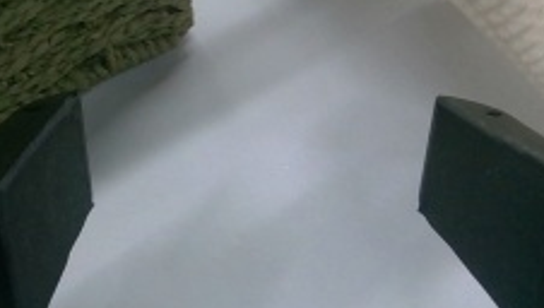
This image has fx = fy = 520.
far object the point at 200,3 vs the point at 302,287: the point at 200,3
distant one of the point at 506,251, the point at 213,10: the point at 213,10
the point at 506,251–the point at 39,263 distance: 73 mm
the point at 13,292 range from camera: 70 mm
